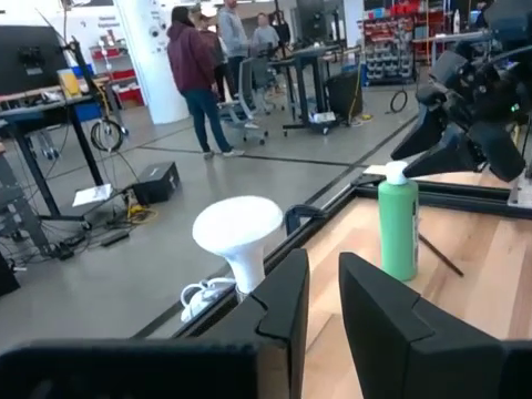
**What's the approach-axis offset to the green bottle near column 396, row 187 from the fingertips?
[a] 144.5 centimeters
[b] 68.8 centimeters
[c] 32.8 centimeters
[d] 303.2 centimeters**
[c] 32.8 centimeters

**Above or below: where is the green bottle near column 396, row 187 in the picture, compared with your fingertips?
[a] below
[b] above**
[b] above

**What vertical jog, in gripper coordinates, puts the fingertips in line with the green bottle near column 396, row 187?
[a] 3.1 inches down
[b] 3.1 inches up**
[a] 3.1 inches down

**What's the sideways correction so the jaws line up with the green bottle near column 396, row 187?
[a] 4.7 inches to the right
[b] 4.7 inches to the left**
[a] 4.7 inches to the right

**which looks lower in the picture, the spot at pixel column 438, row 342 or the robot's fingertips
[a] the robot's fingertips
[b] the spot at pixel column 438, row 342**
[b] the spot at pixel column 438, row 342

